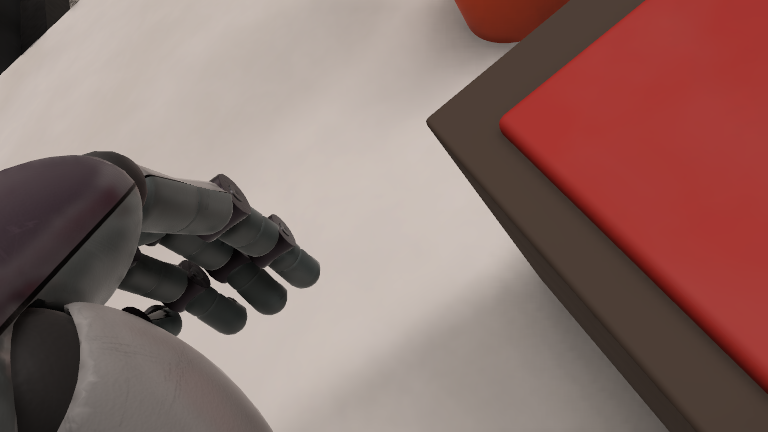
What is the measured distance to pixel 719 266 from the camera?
0.130 m

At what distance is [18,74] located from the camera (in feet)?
2.920

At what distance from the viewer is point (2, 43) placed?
2987 millimetres

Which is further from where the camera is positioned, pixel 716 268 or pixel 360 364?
pixel 360 364

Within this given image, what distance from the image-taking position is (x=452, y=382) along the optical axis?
313 mm

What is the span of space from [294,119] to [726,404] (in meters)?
0.418

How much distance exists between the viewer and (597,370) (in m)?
0.280

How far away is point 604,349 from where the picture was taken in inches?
9.33

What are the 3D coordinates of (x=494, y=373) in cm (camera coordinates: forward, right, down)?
(30.4, 5.9, 8.4)

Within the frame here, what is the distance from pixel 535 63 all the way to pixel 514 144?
0.108 feet

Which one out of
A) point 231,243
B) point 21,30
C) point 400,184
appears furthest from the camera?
point 21,30

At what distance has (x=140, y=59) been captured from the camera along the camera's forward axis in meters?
0.699

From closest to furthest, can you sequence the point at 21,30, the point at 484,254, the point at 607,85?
1. the point at 607,85
2. the point at 484,254
3. the point at 21,30

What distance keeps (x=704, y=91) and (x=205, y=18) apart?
0.622 meters

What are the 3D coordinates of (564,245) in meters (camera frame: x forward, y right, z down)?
(0.156, 0.049, 0.008)

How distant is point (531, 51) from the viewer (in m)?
0.194

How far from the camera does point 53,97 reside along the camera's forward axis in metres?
0.778

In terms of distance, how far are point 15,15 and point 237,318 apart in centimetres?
396.2

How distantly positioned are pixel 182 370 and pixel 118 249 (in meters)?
0.030

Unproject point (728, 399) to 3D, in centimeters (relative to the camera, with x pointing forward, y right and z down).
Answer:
(12.2, 7.3, 3.9)

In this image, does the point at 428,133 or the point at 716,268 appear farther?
the point at 428,133

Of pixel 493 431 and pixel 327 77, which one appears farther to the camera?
pixel 327 77

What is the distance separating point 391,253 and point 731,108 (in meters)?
0.249
